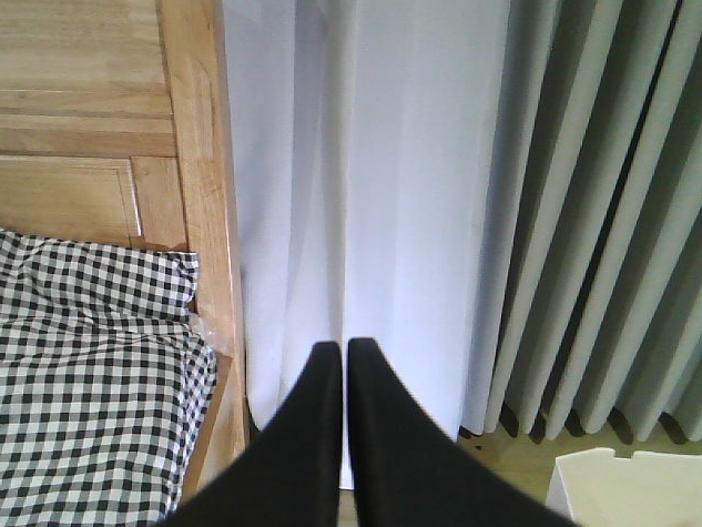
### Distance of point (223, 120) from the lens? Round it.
about 72 centimeters

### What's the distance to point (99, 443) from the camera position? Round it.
about 60 centimeters

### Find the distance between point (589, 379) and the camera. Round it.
about 127 centimeters

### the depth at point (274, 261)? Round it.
about 93 centimeters

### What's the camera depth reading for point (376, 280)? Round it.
about 92 centimeters

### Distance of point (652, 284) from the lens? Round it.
about 109 centimeters

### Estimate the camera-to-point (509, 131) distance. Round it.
about 92 centimeters

